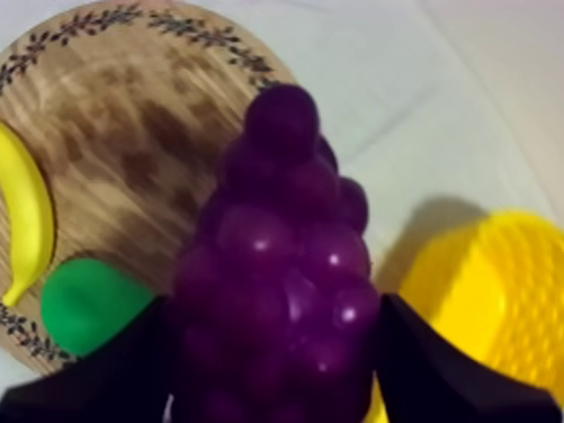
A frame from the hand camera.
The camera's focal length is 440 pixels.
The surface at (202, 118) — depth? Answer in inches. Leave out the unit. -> 12.8
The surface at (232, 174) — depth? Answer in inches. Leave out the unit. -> 4.3
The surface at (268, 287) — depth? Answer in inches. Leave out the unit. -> 3.9
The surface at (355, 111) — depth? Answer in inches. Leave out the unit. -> 14.2
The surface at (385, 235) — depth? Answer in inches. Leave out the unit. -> 14.1
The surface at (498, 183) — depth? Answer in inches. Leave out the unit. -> 15.7
